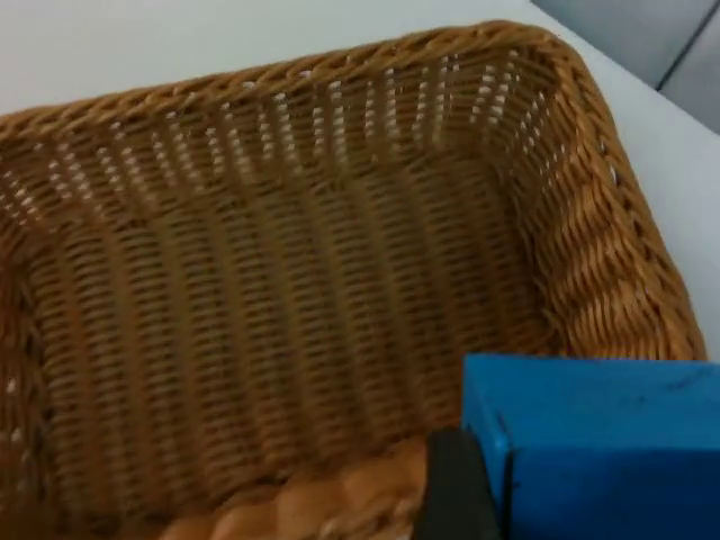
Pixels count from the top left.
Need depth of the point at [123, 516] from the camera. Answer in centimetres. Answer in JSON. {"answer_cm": 28.2}
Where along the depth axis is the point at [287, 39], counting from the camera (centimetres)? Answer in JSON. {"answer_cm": 38.0}
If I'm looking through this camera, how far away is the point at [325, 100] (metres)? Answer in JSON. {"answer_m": 0.306}
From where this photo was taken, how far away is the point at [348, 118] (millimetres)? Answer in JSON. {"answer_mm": 317}
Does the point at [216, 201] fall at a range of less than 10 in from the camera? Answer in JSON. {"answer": false}
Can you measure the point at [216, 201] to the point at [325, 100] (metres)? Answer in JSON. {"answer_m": 0.073}
